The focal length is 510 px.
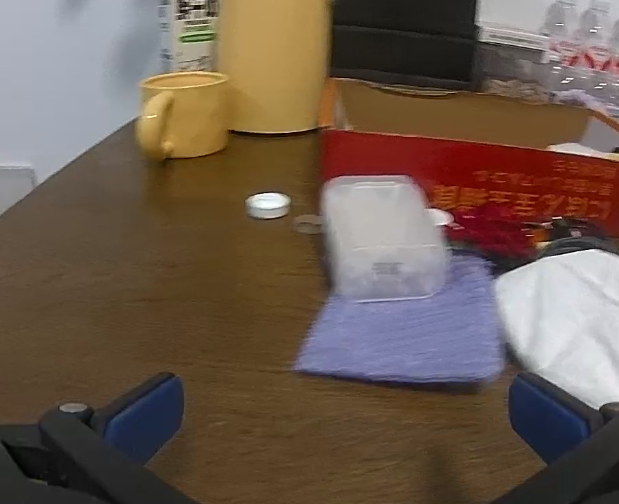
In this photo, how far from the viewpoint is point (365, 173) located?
38.1 centimetres

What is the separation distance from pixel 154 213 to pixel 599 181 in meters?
0.366

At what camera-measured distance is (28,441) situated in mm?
85

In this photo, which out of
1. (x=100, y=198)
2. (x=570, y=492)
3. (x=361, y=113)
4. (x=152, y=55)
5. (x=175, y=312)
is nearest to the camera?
(x=570, y=492)

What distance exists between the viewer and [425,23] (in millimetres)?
658

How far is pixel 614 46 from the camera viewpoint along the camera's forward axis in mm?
696

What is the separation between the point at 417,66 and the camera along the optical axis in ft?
2.252

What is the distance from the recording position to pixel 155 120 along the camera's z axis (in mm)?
456

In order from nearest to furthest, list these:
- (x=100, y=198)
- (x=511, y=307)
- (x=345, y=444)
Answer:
(x=345, y=444), (x=511, y=307), (x=100, y=198)

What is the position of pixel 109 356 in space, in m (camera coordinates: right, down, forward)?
(-0.106, 0.055, 0.252)

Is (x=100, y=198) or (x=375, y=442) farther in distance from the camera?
(x=100, y=198)

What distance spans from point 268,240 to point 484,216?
15.3 centimetres

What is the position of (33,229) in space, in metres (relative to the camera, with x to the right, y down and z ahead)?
(-0.228, -0.018, 0.378)

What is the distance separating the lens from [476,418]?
0.220 m

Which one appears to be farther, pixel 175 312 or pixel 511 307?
pixel 175 312

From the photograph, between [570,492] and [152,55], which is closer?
[570,492]

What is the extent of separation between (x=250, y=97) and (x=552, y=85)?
0.493 metres

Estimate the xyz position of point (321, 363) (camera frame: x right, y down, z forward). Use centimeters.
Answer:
(0.6, 5.4, 24.5)

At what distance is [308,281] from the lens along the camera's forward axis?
321 millimetres

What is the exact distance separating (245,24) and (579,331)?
483 millimetres

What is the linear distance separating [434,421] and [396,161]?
211 mm

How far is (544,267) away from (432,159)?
140mm

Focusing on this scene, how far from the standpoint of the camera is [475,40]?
65.1 cm
